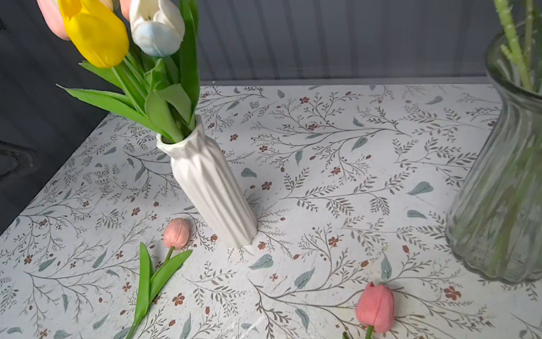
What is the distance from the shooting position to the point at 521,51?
22.5cm

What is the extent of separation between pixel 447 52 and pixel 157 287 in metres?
0.550

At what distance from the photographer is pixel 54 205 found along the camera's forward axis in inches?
25.11

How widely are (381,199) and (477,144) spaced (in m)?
0.149

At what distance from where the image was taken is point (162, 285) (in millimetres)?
433

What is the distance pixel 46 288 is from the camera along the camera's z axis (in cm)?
49.8

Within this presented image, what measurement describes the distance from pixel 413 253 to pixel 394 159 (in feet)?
0.471

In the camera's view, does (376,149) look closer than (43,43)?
Yes

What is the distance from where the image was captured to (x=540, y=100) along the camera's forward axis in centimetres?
19.1

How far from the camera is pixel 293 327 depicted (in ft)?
1.152

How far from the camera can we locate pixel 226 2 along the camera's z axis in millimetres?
629

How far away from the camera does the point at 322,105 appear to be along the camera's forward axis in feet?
1.950

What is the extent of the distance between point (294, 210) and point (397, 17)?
32.5cm

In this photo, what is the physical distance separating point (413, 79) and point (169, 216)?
46.2 cm

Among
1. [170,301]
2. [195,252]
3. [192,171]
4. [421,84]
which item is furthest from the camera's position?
[421,84]

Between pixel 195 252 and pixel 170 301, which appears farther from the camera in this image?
pixel 195 252

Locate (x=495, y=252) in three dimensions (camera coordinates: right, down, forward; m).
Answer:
(0.203, 0.071, 0.288)

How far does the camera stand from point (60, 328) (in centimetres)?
44.0

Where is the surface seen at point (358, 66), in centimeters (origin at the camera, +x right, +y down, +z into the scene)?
(16.0, -17.2, 61.0)

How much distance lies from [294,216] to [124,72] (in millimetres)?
279

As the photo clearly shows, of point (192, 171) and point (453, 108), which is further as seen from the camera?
point (453, 108)

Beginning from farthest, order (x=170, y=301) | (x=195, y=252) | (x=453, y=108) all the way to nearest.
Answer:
(x=453, y=108), (x=195, y=252), (x=170, y=301)

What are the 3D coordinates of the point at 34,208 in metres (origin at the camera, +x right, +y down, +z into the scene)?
(-0.483, 0.077, 0.649)
